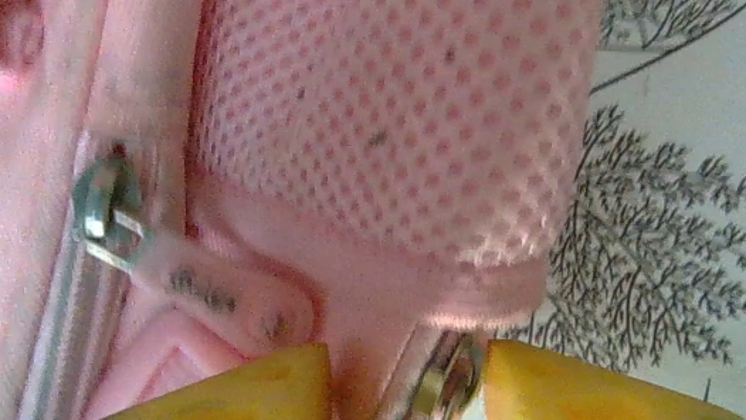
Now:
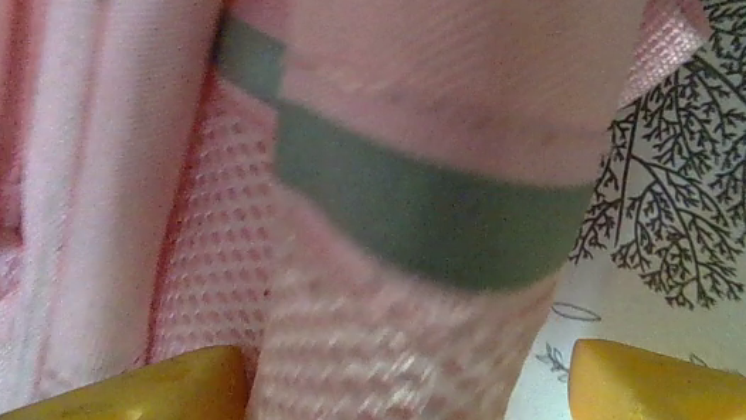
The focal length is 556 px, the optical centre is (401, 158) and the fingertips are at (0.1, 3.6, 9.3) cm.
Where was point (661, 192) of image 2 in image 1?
[563, 321]
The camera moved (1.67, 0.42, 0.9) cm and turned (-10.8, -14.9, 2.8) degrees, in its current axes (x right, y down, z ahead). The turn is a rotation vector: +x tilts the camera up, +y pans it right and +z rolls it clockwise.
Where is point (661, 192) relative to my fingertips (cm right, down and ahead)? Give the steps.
Match in image 1: (563, 321)
Lens distortion: small
Without the rotation = (563, 321) rotated by (10.8, 14.9, -2.8) degrees = (733, 212)
Parallax in x = 733 - 661 = 72 px
Pixels from centre = 733 - 401 = 332 px
Depth = (focal length * move right - pixels from centre * move ahead) / parallax = (556 * 1.67 - 332 * 0.9) / 72 = (928.52 - 298.8) / 72 = 629.72 / 72 = 8.7 cm
Right of the camera = (x - centre x) * depth / focal length = (661 - 401) * 8.7 / 556 = 4.1 cm
Down from the camera = (y - centre y) * depth / focal length = (192 - 158) * 8.7 / 556 = 0.5 cm
From the fingertips = (right, down, depth) - fingertips = (4.1, 0.5, 8.7) - (0.1, 3.6, 9.3) = (4.0, -3.1, -0.6) cm
Would closing now pinch that exact spot? no
